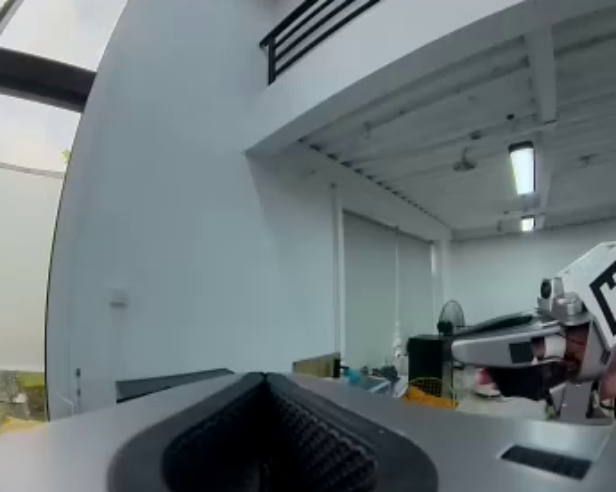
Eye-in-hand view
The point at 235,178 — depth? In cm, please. I'd estimate 181.3 cm.
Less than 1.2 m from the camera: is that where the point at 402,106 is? no
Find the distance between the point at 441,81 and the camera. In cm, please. 148.2 cm from the camera.
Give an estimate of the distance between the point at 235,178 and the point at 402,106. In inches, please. Somewhere around 50.4 in.
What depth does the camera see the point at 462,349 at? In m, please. 0.237 m from the camera.
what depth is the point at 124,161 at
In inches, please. It's roughly 50.0 in from the lens.
